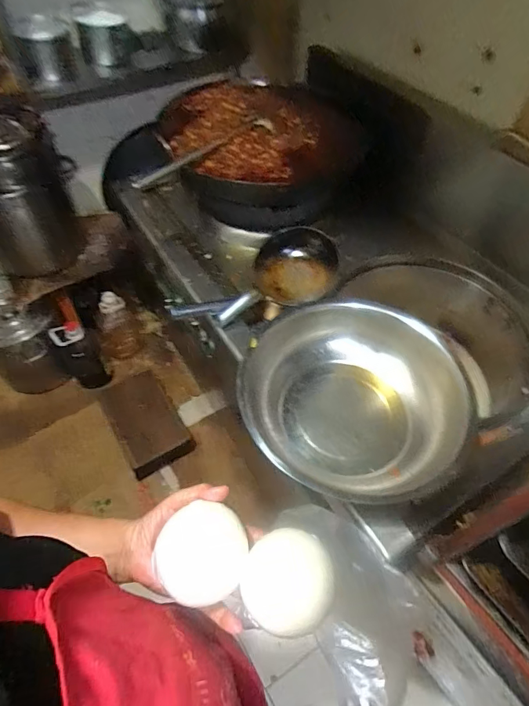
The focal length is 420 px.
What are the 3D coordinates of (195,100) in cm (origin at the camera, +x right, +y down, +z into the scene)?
(-20.1, -73.1, 121.5)

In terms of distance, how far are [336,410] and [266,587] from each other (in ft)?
1.637

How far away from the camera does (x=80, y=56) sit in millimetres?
1244

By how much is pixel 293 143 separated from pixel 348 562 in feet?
3.265

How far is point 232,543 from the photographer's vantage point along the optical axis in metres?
0.424

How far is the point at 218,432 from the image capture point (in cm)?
168.2

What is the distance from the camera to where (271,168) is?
1.055m

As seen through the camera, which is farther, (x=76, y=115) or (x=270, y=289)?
(x=76, y=115)

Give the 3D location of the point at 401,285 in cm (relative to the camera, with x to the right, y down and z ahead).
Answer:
(38.5, -18.8, 117.7)

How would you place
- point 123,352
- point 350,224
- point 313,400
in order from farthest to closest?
1. point 123,352
2. point 350,224
3. point 313,400

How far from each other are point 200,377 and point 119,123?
965 millimetres

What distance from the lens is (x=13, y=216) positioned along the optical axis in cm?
132.3

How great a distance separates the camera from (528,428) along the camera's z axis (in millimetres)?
786

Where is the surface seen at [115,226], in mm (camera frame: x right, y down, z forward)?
(-580, -490, 1630)

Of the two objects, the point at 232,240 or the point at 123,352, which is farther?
the point at 123,352

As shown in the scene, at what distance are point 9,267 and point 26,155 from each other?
0.539 m

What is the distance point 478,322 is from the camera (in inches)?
45.40

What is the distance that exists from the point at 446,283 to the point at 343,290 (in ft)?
0.908

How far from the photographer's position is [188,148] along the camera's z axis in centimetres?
106.5

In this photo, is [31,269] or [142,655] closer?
[142,655]

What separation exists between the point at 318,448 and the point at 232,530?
408 mm

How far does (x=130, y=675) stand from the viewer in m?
0.278

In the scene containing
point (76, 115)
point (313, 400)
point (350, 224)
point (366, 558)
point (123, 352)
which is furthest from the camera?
point (123, 352)
